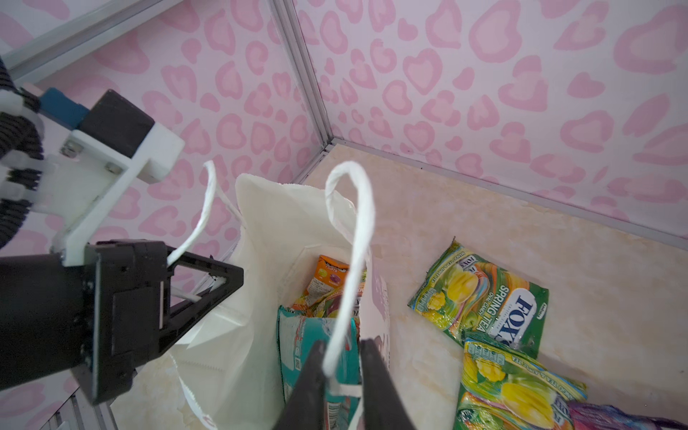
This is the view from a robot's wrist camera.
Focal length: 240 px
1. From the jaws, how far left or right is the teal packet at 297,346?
0.046 meters left, approximately.
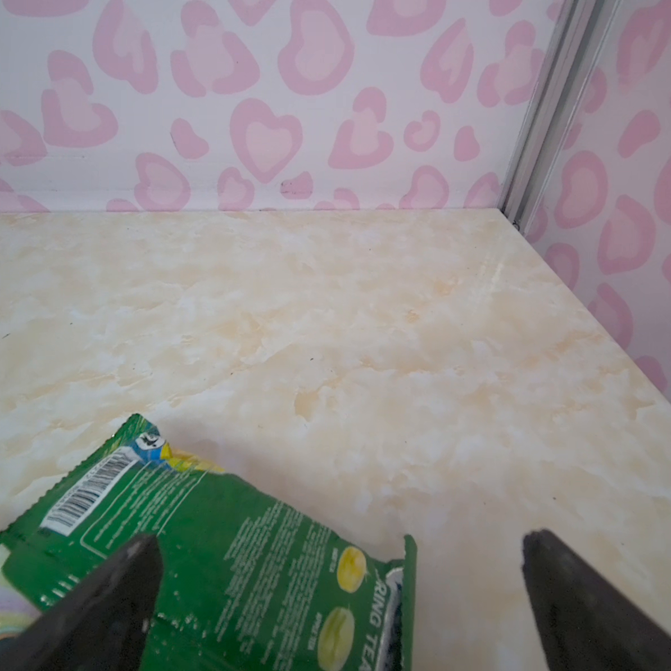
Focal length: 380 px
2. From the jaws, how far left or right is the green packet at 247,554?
0.032 meters left, approximately.
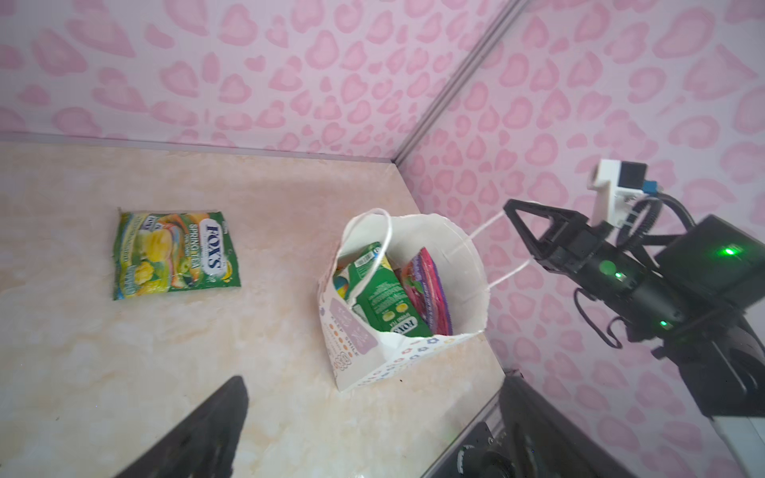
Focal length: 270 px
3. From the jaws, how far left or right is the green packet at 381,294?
0.017 meters right, approximately.
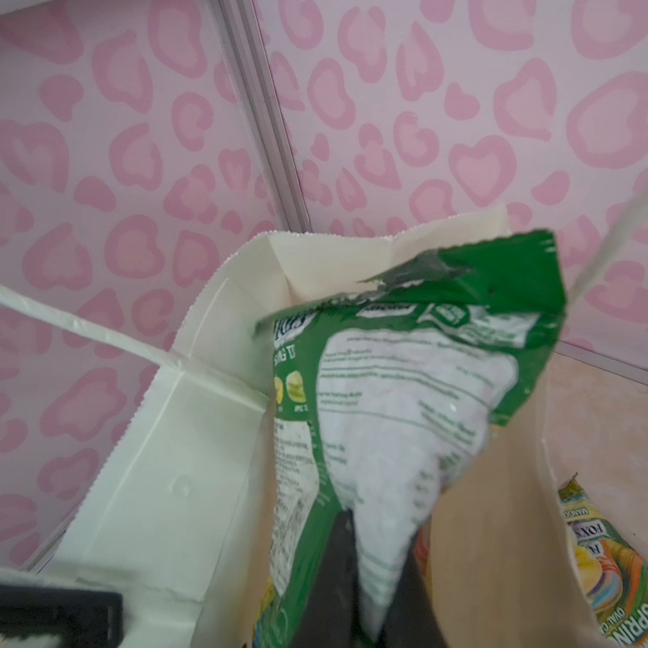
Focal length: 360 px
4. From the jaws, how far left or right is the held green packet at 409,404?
0.011 meters right, approximately.
